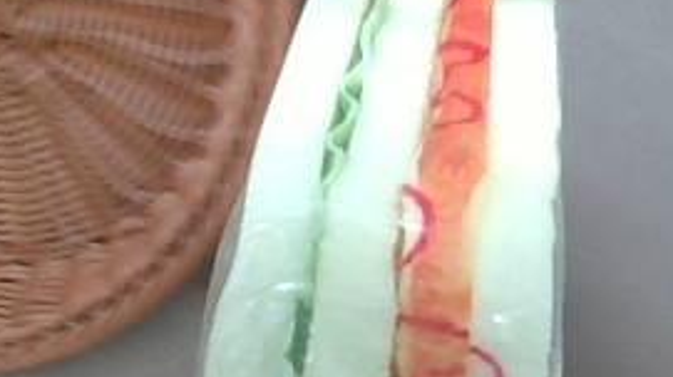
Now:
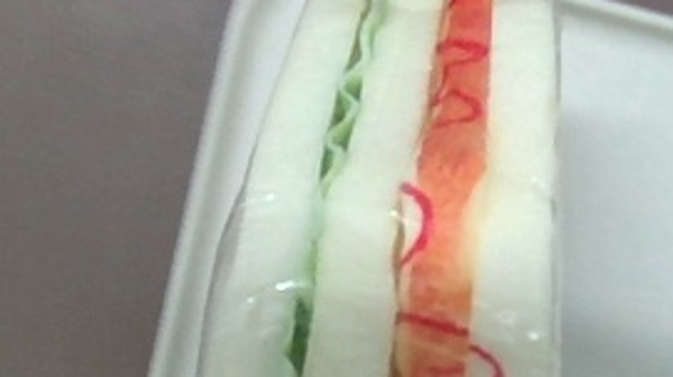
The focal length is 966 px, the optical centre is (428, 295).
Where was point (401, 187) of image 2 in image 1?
moved
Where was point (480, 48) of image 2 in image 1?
moved
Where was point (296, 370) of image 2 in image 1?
moved
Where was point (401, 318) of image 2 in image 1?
moved
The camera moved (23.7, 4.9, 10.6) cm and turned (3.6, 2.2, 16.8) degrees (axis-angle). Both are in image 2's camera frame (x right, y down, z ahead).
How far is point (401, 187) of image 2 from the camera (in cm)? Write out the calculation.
Match in image 1: it moved, so can't triangulate
Estimated depth ≈ 15.7 cm
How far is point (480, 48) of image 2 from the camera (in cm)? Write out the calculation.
Match in image 1: it moved, so can't triangulate
Estimated depth ≈ 17.4 cm
